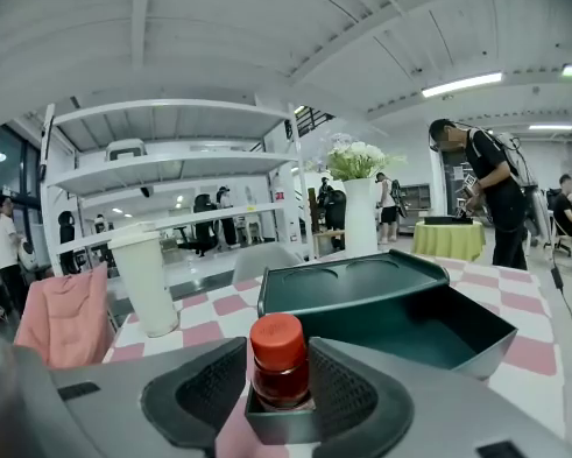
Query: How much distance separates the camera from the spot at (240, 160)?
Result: 140 cm.
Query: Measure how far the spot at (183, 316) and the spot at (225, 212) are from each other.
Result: 104 cm.
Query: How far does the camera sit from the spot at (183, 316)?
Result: 30 cm.
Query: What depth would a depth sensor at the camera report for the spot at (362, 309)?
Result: 18 cm.
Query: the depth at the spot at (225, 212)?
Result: 127 cm.
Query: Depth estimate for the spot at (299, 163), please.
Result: 165 cm.
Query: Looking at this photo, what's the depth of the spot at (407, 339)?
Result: 17 cm.
